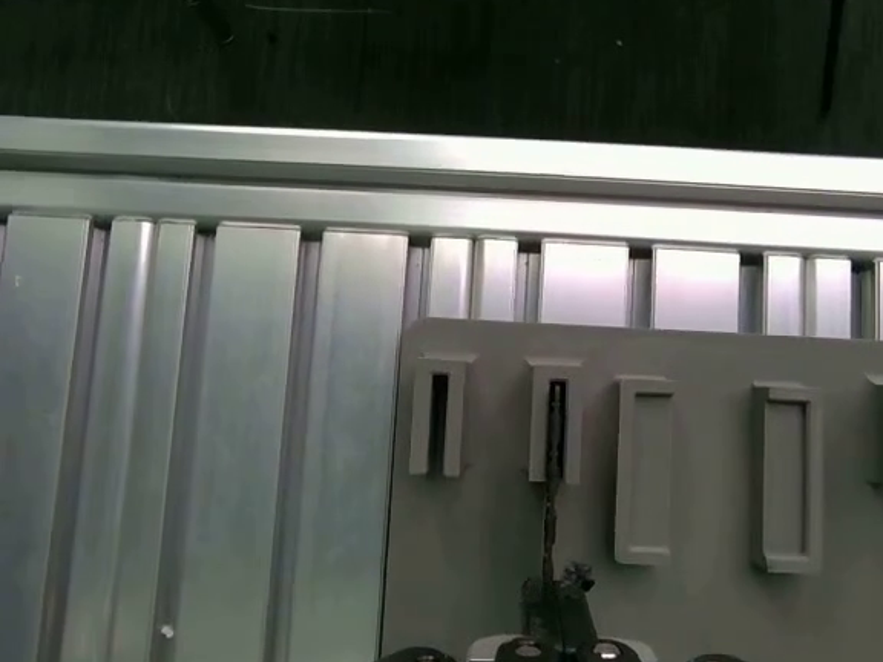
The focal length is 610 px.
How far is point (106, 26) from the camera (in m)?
1.073
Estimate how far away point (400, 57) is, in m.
1.040
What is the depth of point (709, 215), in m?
0.215
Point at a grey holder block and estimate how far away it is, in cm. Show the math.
Location: (788, 437)
Edge pixels: (787, 383), (787, 573)
Span in pixels = 573 - 383 = 190 px
Actual span ≈ 5.9 cm
Depth = focal length × actual span / span in pixels = 610 × 5.9 / 190 = 18.9 cm
